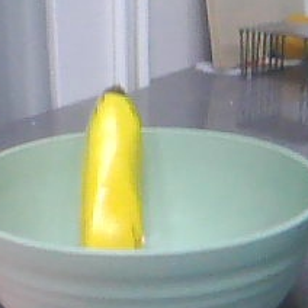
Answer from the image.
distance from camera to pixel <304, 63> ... 1129 mm
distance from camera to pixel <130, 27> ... 994 mm
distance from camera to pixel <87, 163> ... 451 mm
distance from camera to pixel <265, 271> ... 329 mm
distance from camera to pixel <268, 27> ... 1105 mm
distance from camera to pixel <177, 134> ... 483 mm
